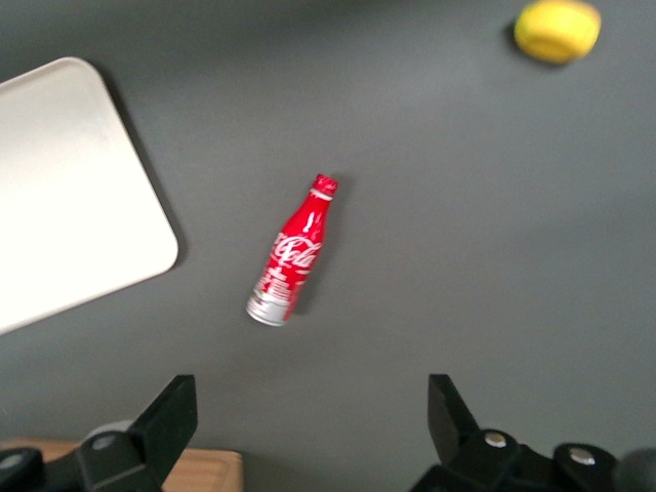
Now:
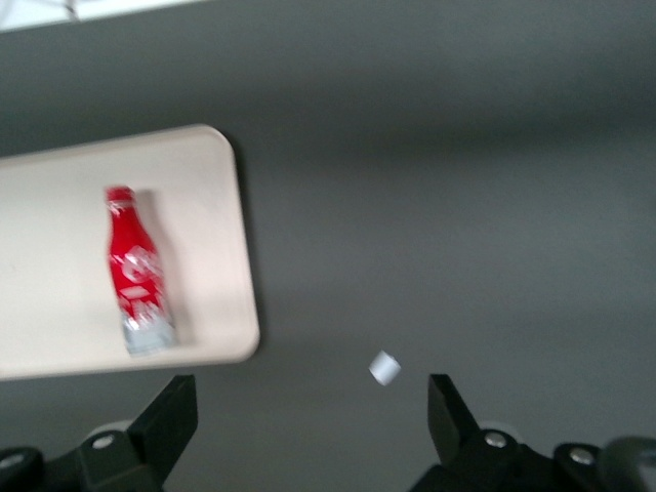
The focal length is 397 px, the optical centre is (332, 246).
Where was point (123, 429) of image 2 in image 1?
on the gripper
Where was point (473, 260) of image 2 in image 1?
[354, 128]
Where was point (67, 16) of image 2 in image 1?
out of view
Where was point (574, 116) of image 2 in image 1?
out of view
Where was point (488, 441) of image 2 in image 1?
on the gripper
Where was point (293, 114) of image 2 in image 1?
[149, 25]
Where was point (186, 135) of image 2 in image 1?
[50, 72]
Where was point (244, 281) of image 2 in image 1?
[152, 202]
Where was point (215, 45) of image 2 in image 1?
out of view
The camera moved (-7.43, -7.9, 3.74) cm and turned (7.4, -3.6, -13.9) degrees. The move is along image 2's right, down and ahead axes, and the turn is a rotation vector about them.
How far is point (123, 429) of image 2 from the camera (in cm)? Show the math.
Match in image 1: it moves with the camera, so can't triangulate
Estimated depth ≈ 10.6 cm
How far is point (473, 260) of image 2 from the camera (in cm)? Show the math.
Match in image 1: (354, 128)
Lens distortion: small
Without the rotation = (354, 128) rotated by (-7.4, 3.6, 13.9) degrees = (399, 192)
Parallax in x = 399 − 473 = -74 px
Pixels from centre = 399 − 332 = 67 px
Depth = (focal length × move right − pixels from centre × move ahead) / parallax = (397 × (-7.43) − 67 × 3.74) / (-74) = (-2949.71 − 250.58) / (-74) = -3200.29 / (-74) = 43.2 cm
